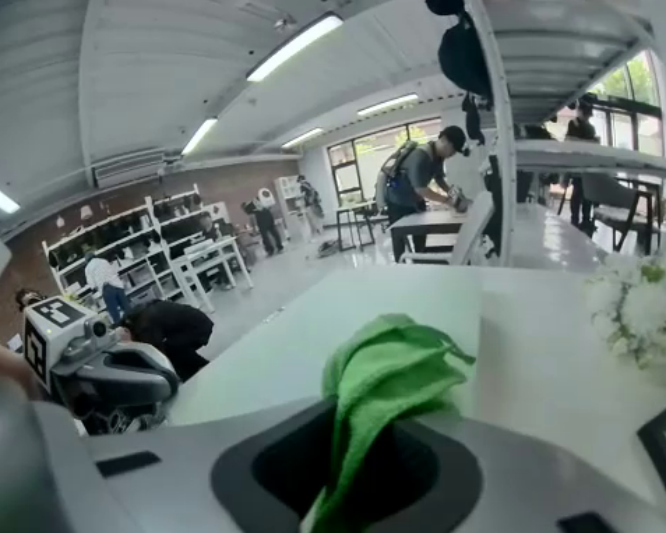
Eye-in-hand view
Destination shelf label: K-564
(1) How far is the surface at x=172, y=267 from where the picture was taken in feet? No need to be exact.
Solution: 11 ft.
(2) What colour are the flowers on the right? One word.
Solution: White
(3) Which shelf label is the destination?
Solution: The destination shelf label is K-564.
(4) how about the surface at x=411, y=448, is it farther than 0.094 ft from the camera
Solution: Yes.
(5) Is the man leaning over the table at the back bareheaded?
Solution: No, he is wearing a dark cap.
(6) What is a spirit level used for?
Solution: A spirit level is used to check whether a surface is level or upright.
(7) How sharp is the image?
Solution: Somewhat soft and blurry
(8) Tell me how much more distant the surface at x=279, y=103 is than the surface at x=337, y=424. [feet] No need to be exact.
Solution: 11 ft.
